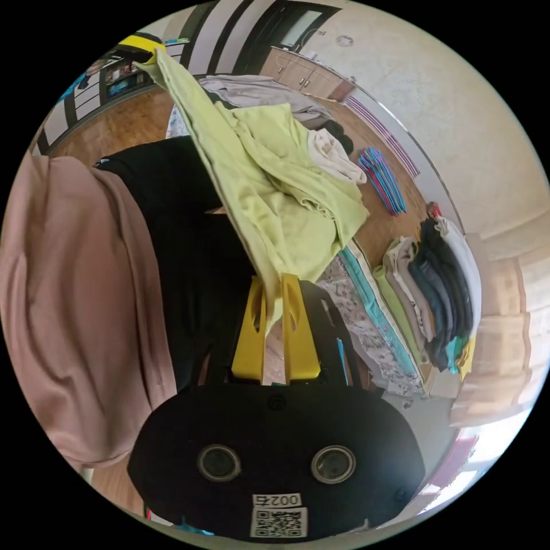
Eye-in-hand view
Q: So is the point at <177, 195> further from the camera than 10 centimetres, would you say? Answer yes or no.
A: Yes
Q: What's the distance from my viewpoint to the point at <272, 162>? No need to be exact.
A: 36 centimetres
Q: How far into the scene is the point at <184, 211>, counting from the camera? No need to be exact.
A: 23 centimetres
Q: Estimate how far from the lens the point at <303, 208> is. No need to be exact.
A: 31 centimetres
